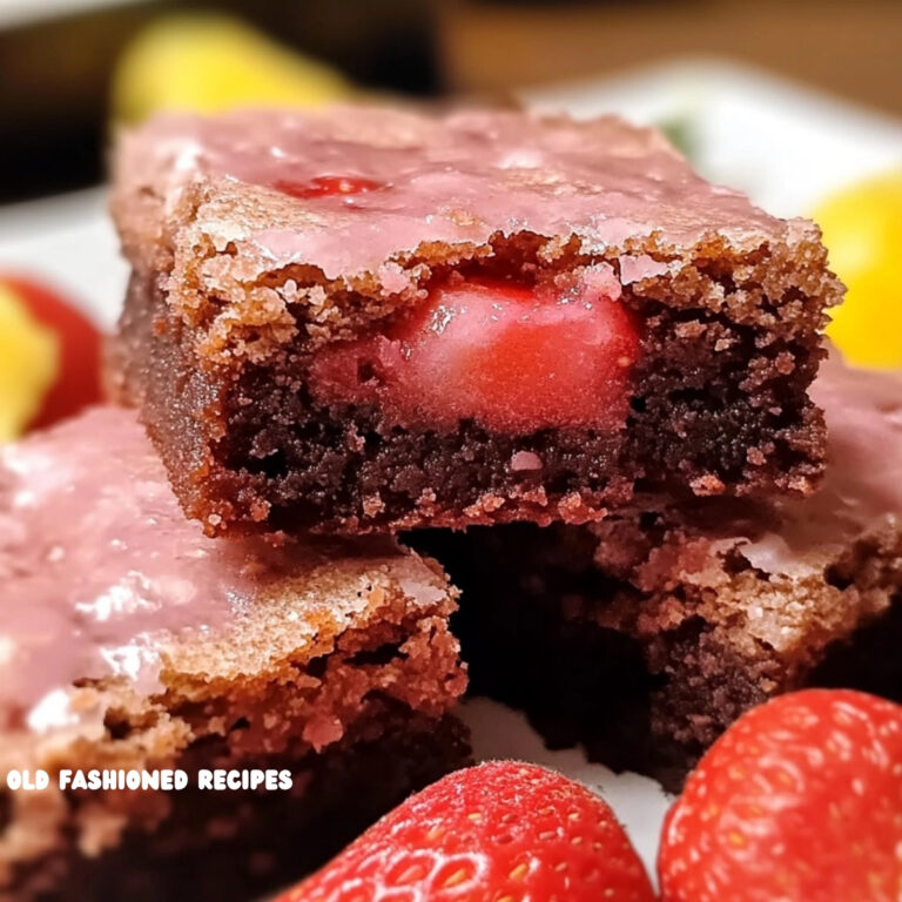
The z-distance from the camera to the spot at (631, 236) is 15 centimeters.
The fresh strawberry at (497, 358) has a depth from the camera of 15 centimeters.
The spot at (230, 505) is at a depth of 15 centimeters.
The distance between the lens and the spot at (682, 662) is 15 centimeters.
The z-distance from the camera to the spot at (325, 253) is 14 centimeters.
